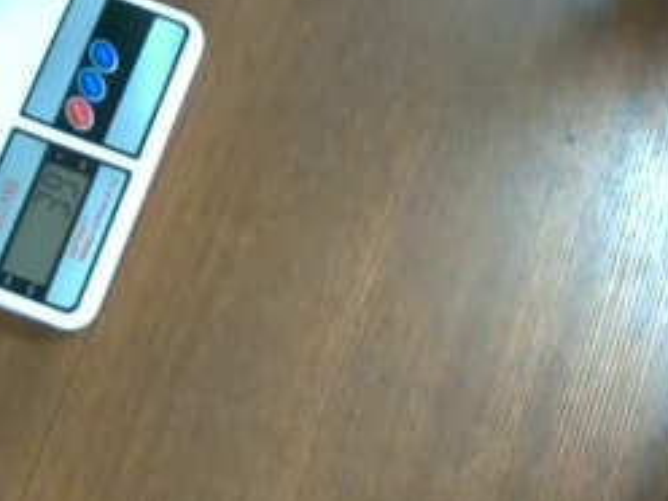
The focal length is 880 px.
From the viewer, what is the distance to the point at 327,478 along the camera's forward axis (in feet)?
1.19

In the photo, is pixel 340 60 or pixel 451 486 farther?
pixel 340 60

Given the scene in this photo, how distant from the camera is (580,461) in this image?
0.38m

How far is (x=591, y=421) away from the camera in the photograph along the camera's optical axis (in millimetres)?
382

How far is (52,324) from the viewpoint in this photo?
1.155 ft

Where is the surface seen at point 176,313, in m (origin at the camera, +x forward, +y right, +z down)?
(0.374, -0.069, 0.027)

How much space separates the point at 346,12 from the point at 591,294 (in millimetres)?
168

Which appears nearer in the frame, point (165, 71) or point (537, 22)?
point (165, 71)

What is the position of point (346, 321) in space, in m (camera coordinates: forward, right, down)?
(0.382, 0.003, 0.031)

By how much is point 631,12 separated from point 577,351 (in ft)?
0.53

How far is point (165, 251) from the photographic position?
0.38 meters

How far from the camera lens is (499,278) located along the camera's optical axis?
15.56 inches

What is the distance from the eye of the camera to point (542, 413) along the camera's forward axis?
0.38 metres

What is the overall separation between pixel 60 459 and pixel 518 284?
0.687 feet

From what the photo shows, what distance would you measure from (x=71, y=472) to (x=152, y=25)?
20.0 centimetres

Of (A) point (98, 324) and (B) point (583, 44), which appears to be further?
(B) point (583, 44)

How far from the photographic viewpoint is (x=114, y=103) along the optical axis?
38.0 centimetres

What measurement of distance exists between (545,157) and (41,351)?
0.780ft

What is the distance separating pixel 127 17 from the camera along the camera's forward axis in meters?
0.39

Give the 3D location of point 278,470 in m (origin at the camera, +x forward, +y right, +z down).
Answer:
(0.361, -0.024, 0.091)

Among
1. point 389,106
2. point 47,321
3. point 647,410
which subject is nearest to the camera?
point 47,321

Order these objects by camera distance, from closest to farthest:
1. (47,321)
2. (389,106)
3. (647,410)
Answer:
(47,321) < (647,410) < (389,106)

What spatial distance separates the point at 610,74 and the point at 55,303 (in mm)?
268
